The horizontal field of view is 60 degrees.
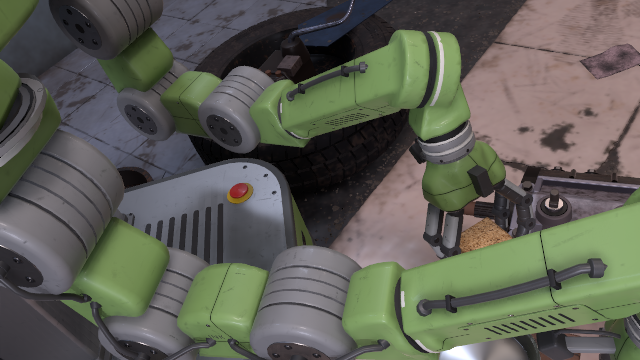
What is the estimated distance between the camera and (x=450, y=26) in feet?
5.194

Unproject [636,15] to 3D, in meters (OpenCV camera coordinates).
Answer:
(0.799, -0.415, 1.394)

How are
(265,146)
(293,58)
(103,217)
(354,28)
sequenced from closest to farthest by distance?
1. (103,217)
2. (265,146)
3. (293,58)
4. (354,28)

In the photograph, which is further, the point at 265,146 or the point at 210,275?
the point at 265,146

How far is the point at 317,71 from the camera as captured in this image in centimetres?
142.6

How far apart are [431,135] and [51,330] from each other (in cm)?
53.5

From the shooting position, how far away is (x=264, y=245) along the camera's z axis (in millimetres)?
853

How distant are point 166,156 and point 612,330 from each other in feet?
4.158

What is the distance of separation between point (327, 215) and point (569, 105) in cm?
59.7

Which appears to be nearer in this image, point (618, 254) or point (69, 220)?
point (618, 254)

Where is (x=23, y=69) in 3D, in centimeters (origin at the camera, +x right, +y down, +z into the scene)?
(-108.3, -40.4, 201.7)

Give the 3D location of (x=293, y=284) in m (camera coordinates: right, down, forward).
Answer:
(-0.023, 0.091, 0.481)

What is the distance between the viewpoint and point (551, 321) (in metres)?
0.389

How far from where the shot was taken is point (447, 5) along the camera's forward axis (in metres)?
1.664

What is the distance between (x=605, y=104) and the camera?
1.212 metres

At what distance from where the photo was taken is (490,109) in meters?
1.298

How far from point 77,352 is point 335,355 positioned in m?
0.454

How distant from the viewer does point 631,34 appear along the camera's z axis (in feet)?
4.427

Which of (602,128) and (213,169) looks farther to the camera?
(602,128)

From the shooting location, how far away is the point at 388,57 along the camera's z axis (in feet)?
1.870

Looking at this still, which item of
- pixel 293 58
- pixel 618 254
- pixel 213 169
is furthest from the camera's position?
pixel 293 58

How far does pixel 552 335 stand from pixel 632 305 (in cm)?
9.7

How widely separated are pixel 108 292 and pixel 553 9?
1421mm
